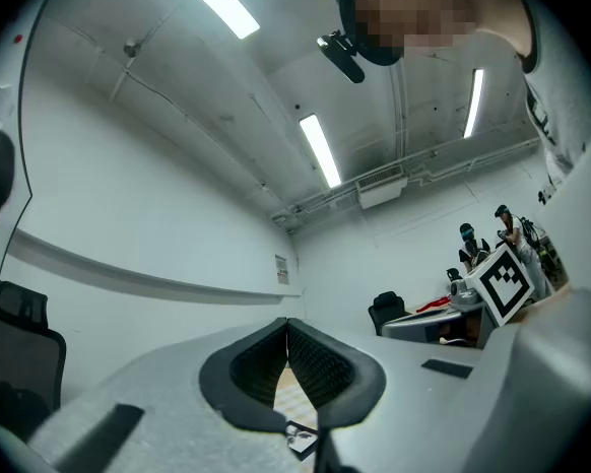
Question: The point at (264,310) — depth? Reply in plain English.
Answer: Close to 2.12 m.

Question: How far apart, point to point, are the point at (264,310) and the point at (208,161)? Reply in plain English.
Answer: Around 2.29 m, point to point.

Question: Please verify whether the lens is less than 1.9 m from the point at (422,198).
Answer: no

